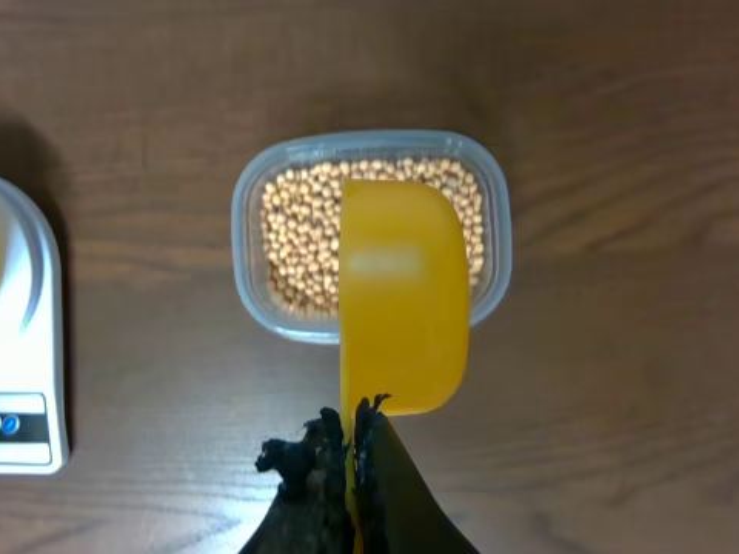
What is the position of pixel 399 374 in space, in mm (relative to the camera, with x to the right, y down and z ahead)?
(6, 20, 106)

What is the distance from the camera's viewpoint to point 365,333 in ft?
0.342

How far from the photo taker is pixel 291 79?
0.361m

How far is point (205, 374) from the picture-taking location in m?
0.361

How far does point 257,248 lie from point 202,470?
180mm

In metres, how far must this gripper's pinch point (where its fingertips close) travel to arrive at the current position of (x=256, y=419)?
0.286

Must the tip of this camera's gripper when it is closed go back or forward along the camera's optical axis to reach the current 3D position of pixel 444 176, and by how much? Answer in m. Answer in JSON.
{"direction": "forward", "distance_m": 0.209}

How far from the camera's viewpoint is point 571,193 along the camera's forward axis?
36.2 cm

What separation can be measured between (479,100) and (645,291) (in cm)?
17.8

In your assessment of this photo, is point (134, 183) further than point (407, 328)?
Yes

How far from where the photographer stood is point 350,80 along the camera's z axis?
14.23 inches

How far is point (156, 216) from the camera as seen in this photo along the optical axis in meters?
0.360

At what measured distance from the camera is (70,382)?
36.0cm

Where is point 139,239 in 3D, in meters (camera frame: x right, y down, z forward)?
(-0.172, -0.028, 0.360)

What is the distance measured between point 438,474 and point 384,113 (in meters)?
0.263

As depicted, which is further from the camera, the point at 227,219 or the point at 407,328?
the point at 227,219

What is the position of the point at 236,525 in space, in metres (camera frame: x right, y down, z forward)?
(-0.099, 0.184, 0.362)

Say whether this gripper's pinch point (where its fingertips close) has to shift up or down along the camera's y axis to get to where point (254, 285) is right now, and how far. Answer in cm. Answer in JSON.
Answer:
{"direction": "up", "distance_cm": 2.9}

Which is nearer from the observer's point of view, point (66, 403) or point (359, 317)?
point (359, 317)

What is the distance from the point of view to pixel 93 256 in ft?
1.180

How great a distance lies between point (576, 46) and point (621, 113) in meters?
0.057

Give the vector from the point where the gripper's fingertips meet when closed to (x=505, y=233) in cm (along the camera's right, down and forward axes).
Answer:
(8.4, -5.9, 19.4)

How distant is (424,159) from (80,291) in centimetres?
26.9

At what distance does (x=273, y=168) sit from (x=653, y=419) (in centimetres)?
31.2

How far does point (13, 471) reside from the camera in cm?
34.6
